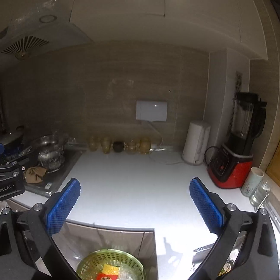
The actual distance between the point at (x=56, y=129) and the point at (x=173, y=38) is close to 97.9 cm.
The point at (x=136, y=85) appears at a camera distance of 75.5 cm.
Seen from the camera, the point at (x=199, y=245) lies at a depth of 29.7 cm.
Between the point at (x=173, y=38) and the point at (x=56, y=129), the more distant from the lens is the point at (x=56, y=129).
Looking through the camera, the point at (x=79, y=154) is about 78.0 cm away.
